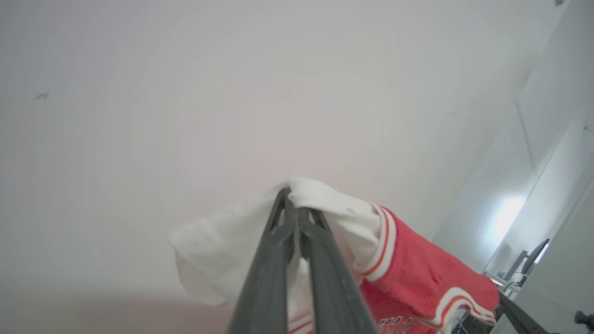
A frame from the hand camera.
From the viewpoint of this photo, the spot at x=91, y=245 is 8.7 in away.
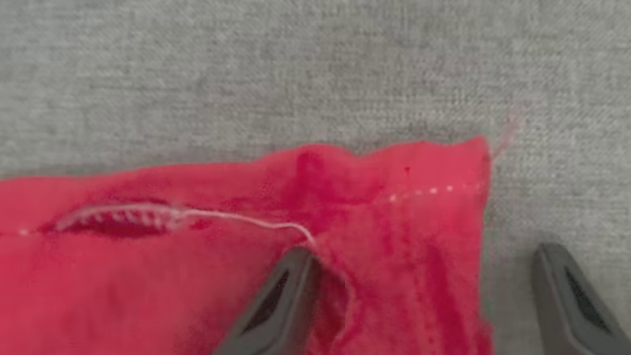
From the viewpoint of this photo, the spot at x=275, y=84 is 4.4 in away.
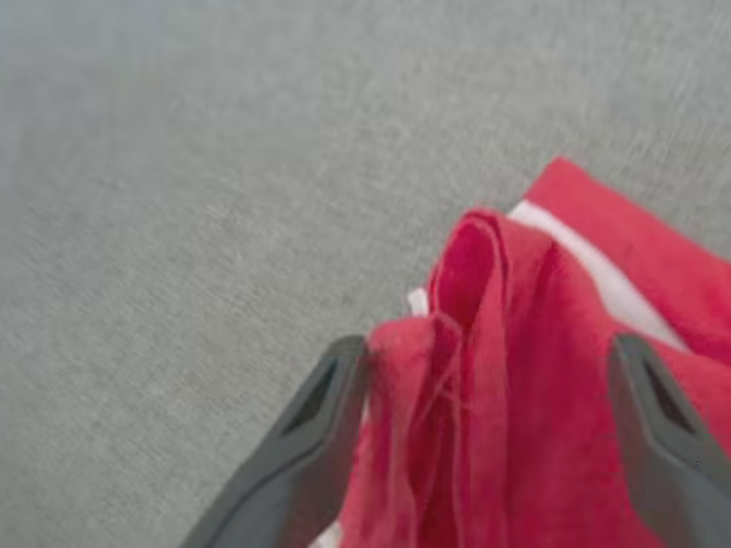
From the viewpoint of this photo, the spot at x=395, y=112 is 7.4 in away.
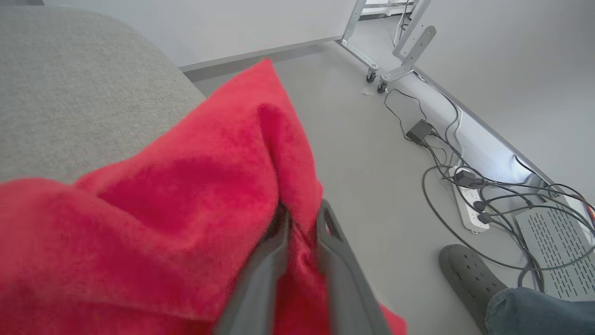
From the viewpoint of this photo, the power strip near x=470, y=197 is 23.6 in away.
